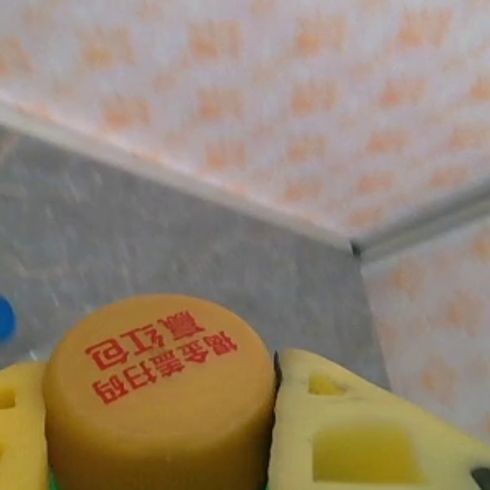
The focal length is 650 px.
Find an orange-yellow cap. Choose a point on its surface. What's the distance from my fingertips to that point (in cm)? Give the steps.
Where the fingertips would meet: pixel (168, 396), depth ≈ 9.4 cm
Orange-yellow cap: pixel (159, 411), depth ≈ 7.3 cm
Ahead = object depth − fingertip depth = 7.3 − 9.4 = -2.1 cm
Right of the fingertips ≈ -0.1 cm
Down from the fingertips ≈ -0.6 cm
Distance = √(ahead² + right² + down²) = √((-2.1)² + (-0.1)² + (-0.6)²) = 2.2 cm
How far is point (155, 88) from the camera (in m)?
0.620
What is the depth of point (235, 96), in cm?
64.2
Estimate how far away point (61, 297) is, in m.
0.536
